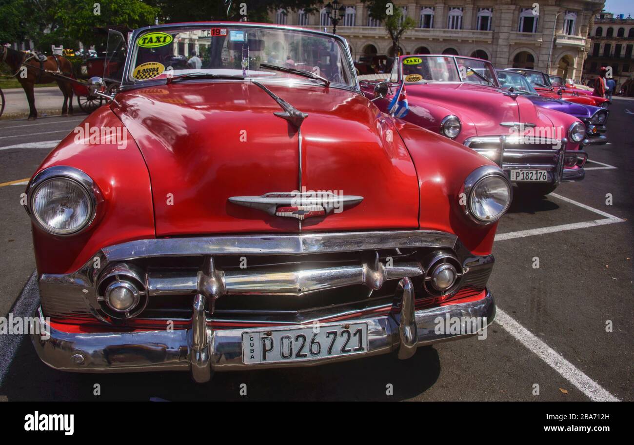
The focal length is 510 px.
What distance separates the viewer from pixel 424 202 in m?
2.36

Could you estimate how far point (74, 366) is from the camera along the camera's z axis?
202 cm

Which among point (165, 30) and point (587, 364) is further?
point (165, 30)

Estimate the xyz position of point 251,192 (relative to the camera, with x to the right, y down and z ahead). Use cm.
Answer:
(-28, -12, 215)

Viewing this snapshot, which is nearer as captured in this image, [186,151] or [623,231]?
[186,151]

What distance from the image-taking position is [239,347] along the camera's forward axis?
203cm

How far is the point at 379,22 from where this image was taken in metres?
51.7

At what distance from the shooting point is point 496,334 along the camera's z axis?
3.20 m

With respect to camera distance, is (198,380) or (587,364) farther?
(587,364)

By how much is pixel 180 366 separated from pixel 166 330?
6.3 inches

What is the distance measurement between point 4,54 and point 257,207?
42.1 feet

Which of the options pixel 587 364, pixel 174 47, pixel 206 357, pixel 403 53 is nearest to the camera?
pixel 206 357

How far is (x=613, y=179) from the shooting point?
7922mm

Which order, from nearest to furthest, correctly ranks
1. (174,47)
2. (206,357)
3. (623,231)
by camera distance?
1. (206,357)
2. (174,47)
3. (623,231)

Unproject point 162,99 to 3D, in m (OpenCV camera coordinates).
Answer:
(-0.85, -0.68, 2.82)

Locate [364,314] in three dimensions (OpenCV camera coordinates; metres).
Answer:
(0.21, 0.40, 2.23)

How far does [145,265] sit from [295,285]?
62 centimetres

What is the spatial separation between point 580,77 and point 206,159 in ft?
203

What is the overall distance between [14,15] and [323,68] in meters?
52.6

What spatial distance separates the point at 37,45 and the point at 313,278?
53219 mm

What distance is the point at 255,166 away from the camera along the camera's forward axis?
215 centimetres

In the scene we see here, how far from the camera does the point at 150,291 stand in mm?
2021

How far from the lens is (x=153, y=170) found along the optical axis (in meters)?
2.18
